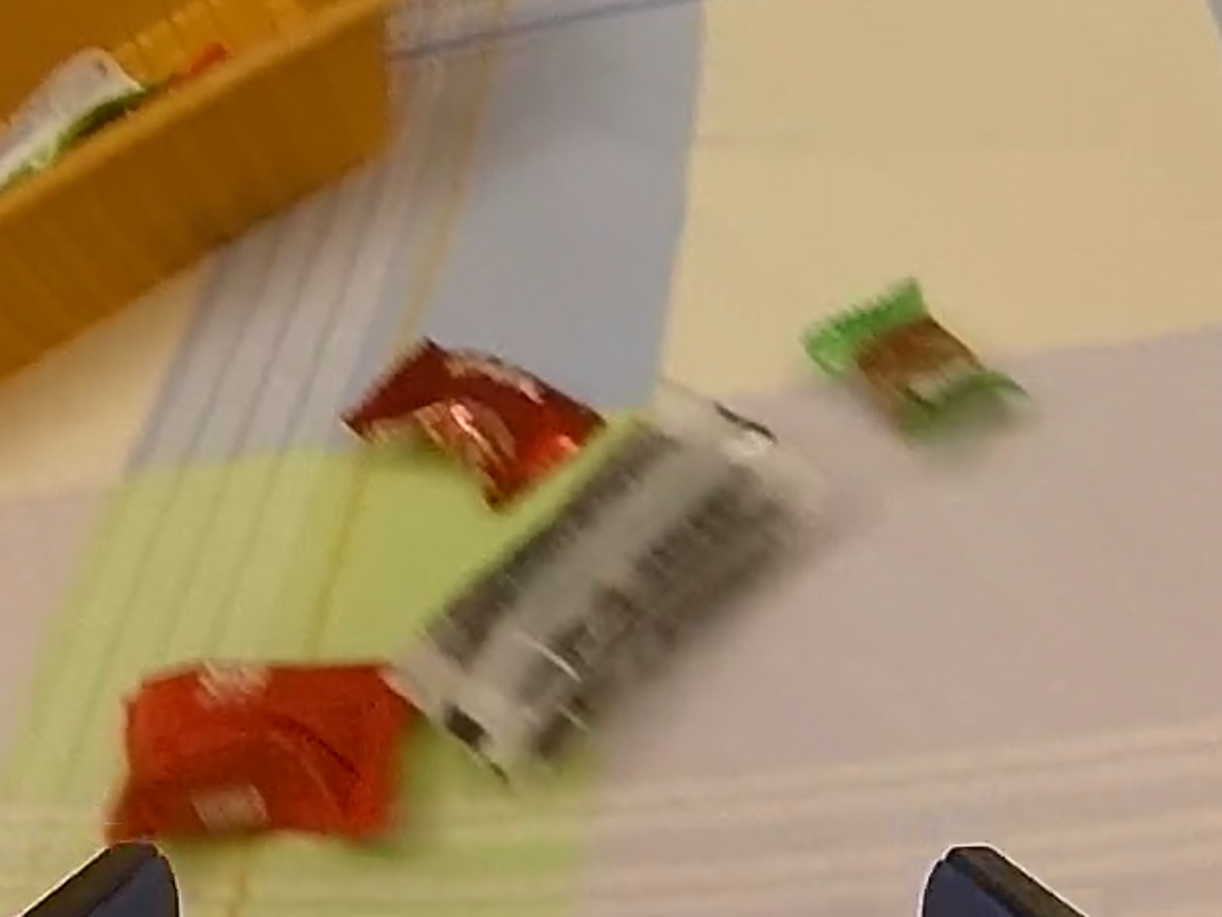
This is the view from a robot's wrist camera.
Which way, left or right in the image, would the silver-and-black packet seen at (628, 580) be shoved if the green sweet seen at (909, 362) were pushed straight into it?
Left
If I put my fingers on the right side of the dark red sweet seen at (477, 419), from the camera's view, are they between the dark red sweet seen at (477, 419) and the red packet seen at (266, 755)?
No
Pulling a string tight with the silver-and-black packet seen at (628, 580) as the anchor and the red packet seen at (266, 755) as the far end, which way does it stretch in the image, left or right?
Left
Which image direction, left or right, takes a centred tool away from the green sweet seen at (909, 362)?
Left
